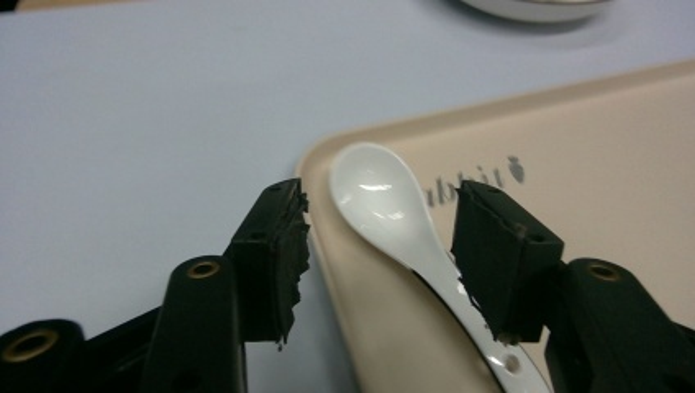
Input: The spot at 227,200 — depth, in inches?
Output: 7.5 inches
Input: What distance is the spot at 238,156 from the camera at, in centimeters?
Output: 21.1 centimeters
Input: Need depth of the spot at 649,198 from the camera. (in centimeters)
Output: 19.6 centimeters
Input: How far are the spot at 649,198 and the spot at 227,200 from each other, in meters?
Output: 0.233 meters
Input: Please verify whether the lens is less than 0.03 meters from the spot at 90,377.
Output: no
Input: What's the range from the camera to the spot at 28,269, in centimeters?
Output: 16.5 centimeters
